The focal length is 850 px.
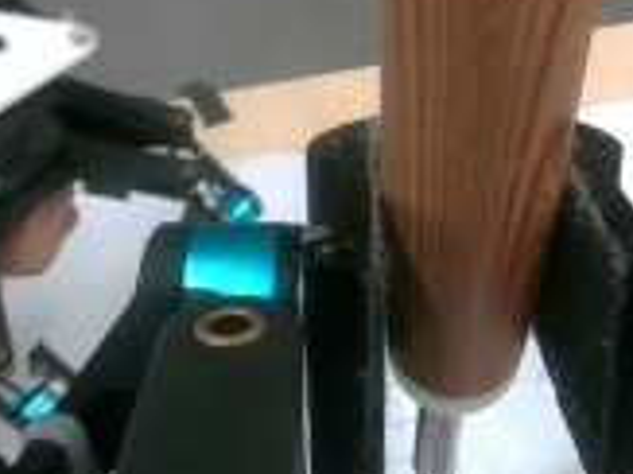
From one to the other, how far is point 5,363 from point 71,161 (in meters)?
0.077

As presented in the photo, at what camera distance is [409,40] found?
74 millimetres

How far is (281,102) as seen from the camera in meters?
0.624

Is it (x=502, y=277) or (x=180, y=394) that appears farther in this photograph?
(x=502, y=277)

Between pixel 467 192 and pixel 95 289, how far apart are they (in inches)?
17.95

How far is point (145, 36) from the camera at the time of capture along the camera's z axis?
5.753ft

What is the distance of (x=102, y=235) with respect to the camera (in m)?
0.538

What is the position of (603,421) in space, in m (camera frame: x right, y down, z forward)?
(0.027, 0.017, 0.081)

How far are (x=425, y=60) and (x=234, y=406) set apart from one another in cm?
3.4

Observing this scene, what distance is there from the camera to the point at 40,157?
0.305 meters

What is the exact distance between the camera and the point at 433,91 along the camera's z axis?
7.5 centimetres

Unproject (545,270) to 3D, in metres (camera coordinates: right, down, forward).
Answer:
(0.025, 0.004, 0.092)

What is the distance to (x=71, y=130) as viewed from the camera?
0.317 meters

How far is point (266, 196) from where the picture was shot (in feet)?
1.781

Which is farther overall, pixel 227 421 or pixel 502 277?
pixel 502 277

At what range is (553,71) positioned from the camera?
0.240 feet

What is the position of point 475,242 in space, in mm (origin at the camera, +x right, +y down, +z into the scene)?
(16, 0, 84)
